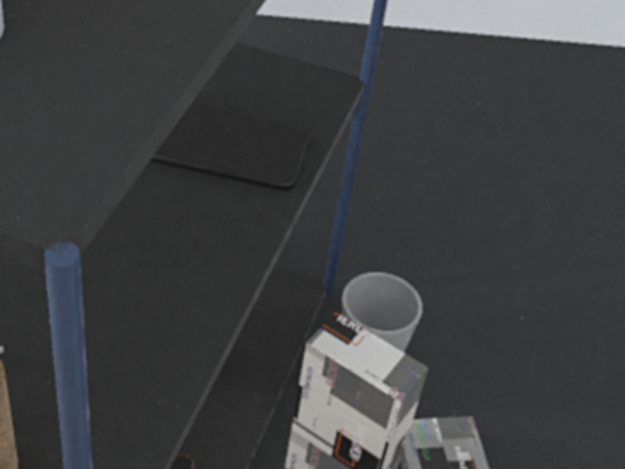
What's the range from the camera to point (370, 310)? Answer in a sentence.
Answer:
Point (370, 310) sits 96.7 cm from the camera.
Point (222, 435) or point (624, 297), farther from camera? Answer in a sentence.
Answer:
Checking point (222, 435) against point (624, 297), the farther from the camera turns out to be point (624, 297).
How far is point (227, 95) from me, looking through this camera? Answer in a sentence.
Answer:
The range from the camera to point (227, 95) is 82.2 cm.
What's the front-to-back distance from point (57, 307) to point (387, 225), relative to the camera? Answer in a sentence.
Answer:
From the camera, point (387, 225) is more distant than point (57, 307) by 79.1 cm.
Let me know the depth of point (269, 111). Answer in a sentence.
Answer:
The depth of point (269, 111) is 81.3 cm.
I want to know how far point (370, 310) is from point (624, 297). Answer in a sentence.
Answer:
As the crow flies, point (370, 310) to point (624, 297) is 30.4 cm.
